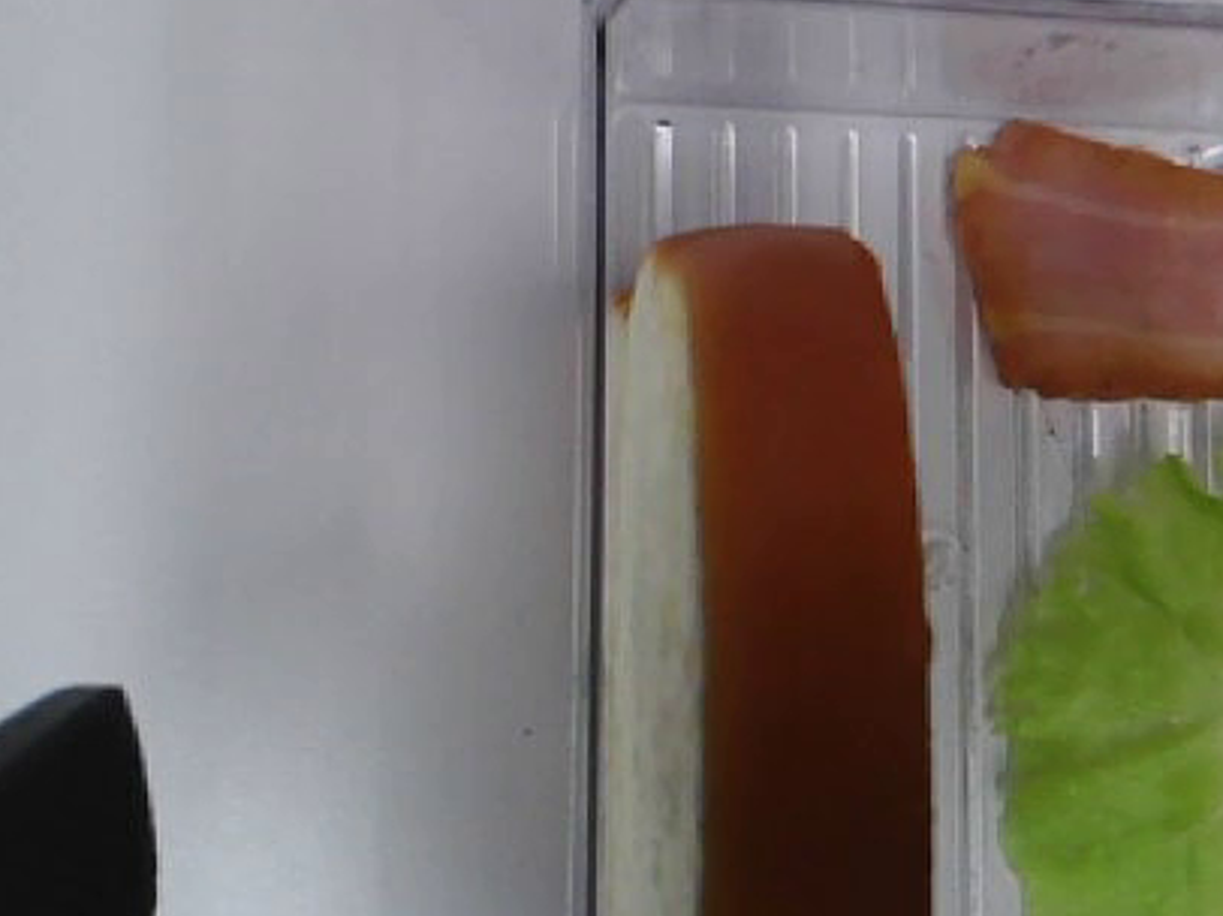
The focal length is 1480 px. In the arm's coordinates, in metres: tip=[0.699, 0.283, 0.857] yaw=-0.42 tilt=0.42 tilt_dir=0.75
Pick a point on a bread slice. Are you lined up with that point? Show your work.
Bread slice: pixel (769, 703)
Going straight down, the gripper lands at: (746, 782)
Error right in the picture ~ 0.002 m
Error up in the picture ~ 0.006 m
Picture right, in the arm's axes = (cos(yaw), sin(yaw)) = (cos(-0.42), sin(-0.42)) = (0.913, -0.408)
Picture up, in the arm's axes = (-sin(yaw), cos(yaw)) = (0.408, 0.913)
Move = error right * picture right + error up * picture up = 0.002 * (0.913, -0.408) + 0.006 * (0.408, 0.913) = (0.004, 0.005) m
New position = tip + move = (0.699, 0.283) + (0.004, 0.005) = (0.703, 0.288) m
Distance to move = sqrt(0.004**2 + 0.005**2) = 0.006 m
Lined up (within 0.02 m)? 0.006 < 0.02, so yes
